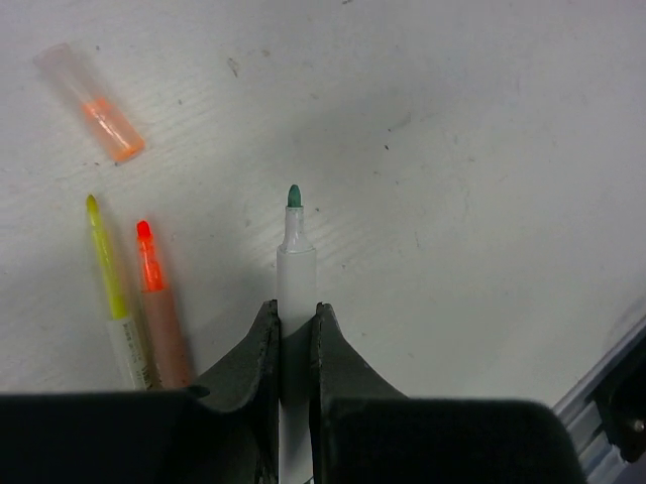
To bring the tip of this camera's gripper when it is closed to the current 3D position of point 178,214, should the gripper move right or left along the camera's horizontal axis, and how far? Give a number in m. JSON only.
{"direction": "left", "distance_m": 0.051}

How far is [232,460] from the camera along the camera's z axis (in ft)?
0.181

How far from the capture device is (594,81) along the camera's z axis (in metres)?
0.241

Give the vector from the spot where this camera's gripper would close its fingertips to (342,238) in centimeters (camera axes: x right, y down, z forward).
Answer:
(1.4, -2.8, 3.6)

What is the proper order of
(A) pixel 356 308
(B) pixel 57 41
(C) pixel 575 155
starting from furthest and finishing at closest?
(C) pixel 575 155 > (A) pixel 356 308 > (B) pixel 57 41

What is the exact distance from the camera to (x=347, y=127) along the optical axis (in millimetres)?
179

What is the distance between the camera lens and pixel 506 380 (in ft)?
0.788

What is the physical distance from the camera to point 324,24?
0.169 metres

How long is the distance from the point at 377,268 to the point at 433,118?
0.264 feet

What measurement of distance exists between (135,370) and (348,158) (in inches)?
4.88

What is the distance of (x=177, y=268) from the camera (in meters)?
0.156

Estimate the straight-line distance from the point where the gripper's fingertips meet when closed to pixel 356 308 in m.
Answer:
0.049

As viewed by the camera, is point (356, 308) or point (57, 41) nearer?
point (57, 41)

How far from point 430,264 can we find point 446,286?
1.7 centimetres

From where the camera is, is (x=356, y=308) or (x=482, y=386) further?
(x=482, y=386)

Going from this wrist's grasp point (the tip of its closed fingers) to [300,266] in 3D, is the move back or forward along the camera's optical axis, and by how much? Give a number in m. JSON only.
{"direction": "back", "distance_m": 0.033}

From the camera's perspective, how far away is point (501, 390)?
0.239 meters

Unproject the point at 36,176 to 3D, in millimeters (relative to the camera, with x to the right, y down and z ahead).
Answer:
(-101, -24, 135)

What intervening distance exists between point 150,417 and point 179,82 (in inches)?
5.65

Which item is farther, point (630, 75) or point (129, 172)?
point (630, 75)

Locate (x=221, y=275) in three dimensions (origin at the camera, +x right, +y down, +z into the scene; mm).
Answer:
(-45, 13, 164)

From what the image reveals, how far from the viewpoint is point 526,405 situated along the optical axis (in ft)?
0.112

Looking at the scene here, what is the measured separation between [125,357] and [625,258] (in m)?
0.315

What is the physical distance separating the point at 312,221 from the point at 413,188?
5.6 cm

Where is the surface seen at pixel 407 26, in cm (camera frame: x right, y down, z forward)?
(3.7, -10.4, 18.5)

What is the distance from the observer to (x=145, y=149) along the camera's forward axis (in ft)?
0.483

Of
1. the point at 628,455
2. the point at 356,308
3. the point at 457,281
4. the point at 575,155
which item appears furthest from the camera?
the point at 628,455
